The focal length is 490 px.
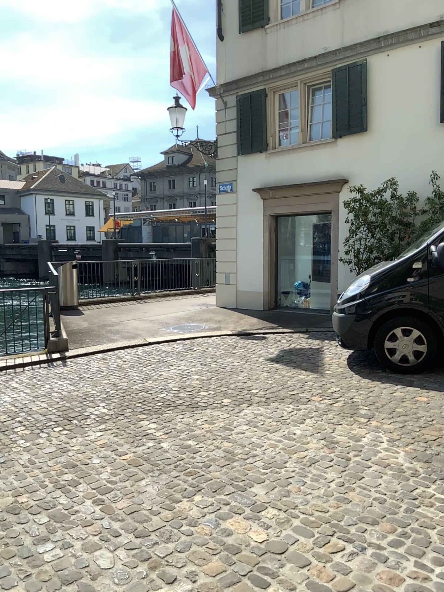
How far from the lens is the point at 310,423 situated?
399 centimetres

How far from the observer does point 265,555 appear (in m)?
2.31

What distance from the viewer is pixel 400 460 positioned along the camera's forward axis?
129 inches

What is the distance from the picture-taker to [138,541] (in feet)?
8.07

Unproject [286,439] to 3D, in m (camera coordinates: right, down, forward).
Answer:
(0.48, 1.08, 3.68)

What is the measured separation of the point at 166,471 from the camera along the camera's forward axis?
3.22m

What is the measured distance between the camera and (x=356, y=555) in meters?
2.28

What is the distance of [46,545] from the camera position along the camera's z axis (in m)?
2.46

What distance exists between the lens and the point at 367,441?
360 cm

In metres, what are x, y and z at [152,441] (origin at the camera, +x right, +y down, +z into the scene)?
(-0.53, 1.12, 3.73)

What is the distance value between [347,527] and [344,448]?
1.01m

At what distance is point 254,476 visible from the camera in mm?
3100

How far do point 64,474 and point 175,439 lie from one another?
33.9 inches

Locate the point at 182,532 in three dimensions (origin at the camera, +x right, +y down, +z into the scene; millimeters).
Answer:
(-206, 1218, 2521)
